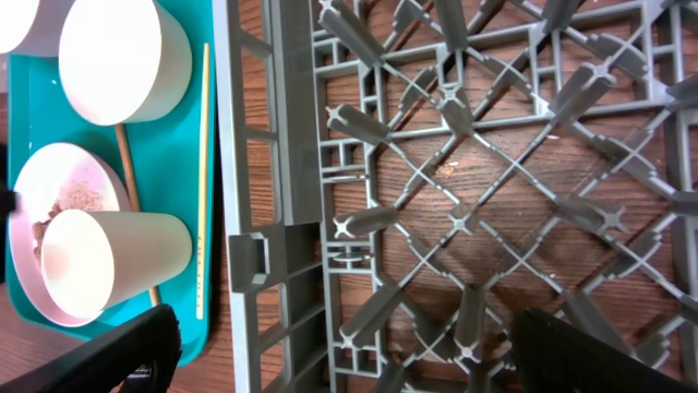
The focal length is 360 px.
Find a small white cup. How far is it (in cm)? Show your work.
Location: (124, 59)
Edge pixels: (59, 62), (191, 62)
Size in the image = 191 − 59 = 132 px
True size ≈ 11.5 cm
Distance = focal length × true size ÷ size in the image = 360 × 11.5 ÷ 132 = 31.4 cm
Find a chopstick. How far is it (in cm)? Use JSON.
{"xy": [122, 140], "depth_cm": 33.9}
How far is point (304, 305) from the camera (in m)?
0.237
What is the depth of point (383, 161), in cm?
24.5
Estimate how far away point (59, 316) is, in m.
0.360
